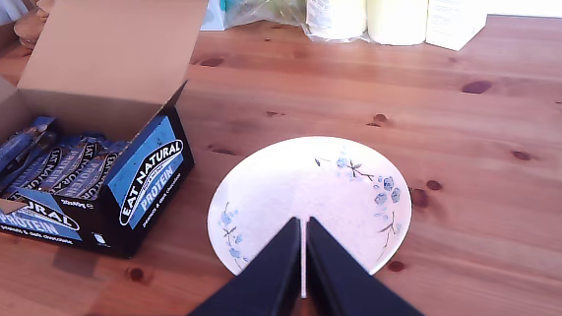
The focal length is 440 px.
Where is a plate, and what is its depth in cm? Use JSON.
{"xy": [309, 194], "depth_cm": 47.2}
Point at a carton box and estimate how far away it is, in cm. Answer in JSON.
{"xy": [83, 145], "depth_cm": 56.7}
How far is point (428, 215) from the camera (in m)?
0.444
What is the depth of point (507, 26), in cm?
70.7
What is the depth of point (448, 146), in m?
0.516
